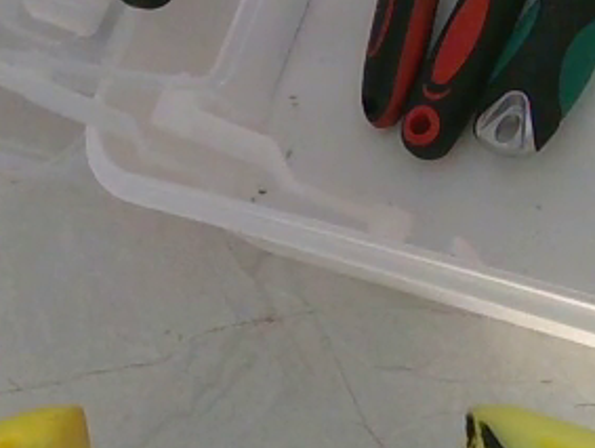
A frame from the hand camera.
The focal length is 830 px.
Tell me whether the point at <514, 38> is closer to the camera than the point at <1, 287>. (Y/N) Y
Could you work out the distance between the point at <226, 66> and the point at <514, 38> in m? 0.100 meters
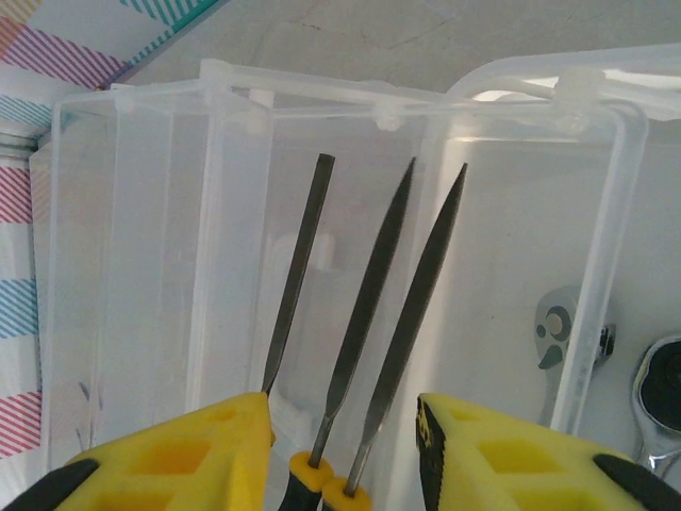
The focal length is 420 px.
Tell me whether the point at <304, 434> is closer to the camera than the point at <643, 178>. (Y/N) N
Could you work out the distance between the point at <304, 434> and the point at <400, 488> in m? 0.071 meters
